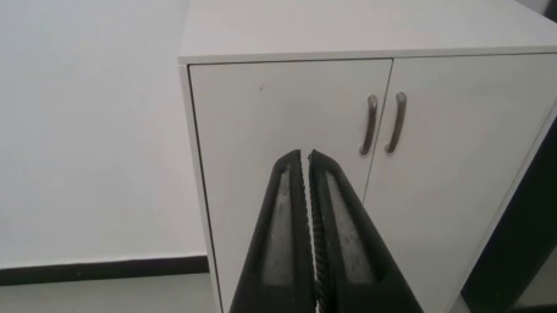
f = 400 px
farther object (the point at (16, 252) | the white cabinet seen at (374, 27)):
point at (16, 252)
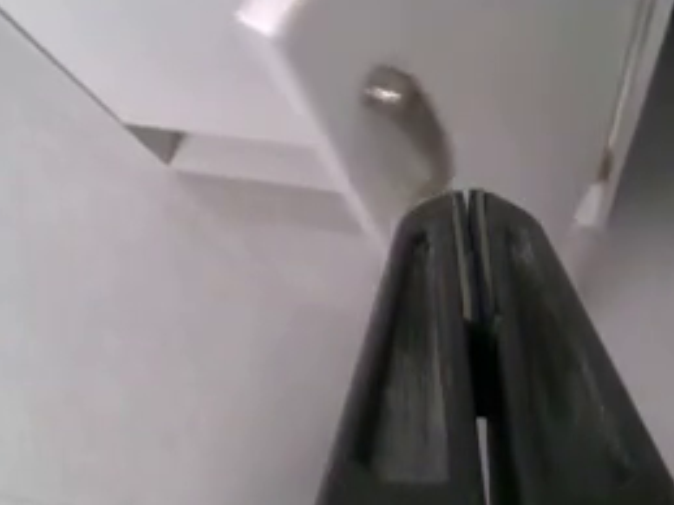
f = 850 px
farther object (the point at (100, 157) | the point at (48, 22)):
point at (100, 157)
